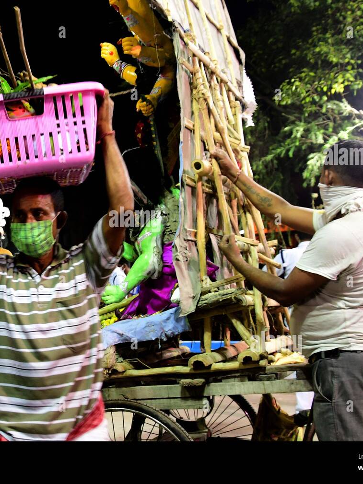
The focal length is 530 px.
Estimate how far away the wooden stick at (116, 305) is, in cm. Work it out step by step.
Edge pixels: (99, 310), (138, 294)
True size ~ 27.2 cm
Size in the image = sqrt((138 - 99)**2 + (310 - 294)**2) = 42 px
Depth = focal length * true size / size in the image = 530 * 27.2 / 42 = 343.2 cm
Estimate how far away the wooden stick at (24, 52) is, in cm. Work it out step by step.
Edge pixels: (14, 6), (33, 88)
True size ~ 28.3 cm
Size in the image = sqrt((33 - 14)**2 + (88 - 6)**2) = 84 px
Depth = focal length * true size / size in the image = 530 * 28.3 / 84 = 178.6 cm
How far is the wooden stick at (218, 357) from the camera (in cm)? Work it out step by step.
Edge pixels: (188, 365), (248, 347)
True size ~ 32.8 cm
Size in the image = sqrt((248 - 188)**2 + (365 - 347)**2) = 63 px
Depth = focal length * true size / size in the image = 530 * 32.8 / 63 = 275.9 cm
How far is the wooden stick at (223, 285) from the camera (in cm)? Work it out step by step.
Edge pixels: (201, 292), (243, 278)
True size ~ 23.8 cm
Size in the image = sqrt((243 - 201)**2 + (292 - 278)**2) = 44 px
Depth = focal length * true size / size in the image = 530 * 23.8 / 44 = 286.7 cm
